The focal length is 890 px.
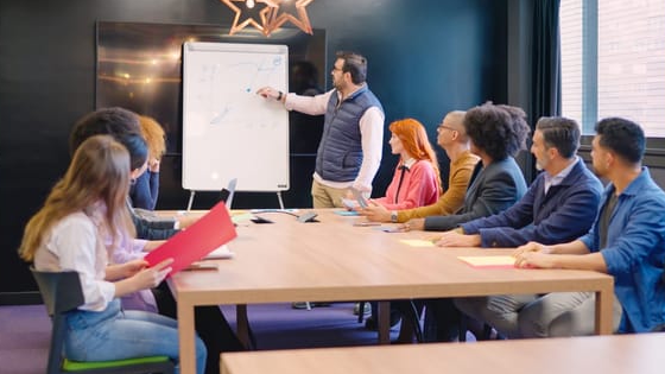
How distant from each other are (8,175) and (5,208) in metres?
0.22

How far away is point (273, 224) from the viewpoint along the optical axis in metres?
4.37

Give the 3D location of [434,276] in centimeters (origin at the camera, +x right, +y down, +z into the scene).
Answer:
(31, 28, 275)

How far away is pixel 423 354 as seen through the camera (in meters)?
1.72

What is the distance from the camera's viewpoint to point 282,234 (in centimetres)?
392

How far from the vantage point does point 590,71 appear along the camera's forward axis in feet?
19.8

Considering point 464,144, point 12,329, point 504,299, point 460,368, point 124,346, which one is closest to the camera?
point 460,368

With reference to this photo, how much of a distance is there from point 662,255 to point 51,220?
2.02m

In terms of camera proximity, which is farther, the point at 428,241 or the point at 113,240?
the point at 428,241

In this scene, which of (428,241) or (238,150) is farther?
(238,150)

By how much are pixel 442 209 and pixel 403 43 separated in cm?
256

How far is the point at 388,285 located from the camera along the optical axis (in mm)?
2586

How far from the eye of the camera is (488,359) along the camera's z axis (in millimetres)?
1687

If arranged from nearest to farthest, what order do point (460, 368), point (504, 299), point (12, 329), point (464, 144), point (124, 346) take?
1. point (460, 368)
2. point (124, 346)
3. point (504, 299)
4. point (464, 144)
5. point (12, 329)

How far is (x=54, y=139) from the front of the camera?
6028 millimetres

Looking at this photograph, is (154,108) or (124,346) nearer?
(124,346)

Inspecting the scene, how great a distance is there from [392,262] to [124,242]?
97cm

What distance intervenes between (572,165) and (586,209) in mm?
194

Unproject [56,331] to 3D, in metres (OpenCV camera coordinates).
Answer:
(-0.79, 0.41, 2.54)

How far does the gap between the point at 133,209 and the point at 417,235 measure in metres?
1.26

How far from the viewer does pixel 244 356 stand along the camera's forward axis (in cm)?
172

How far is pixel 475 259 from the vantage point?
310 centimetres

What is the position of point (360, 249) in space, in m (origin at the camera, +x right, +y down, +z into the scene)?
(0.11, 0.24, 3.36)
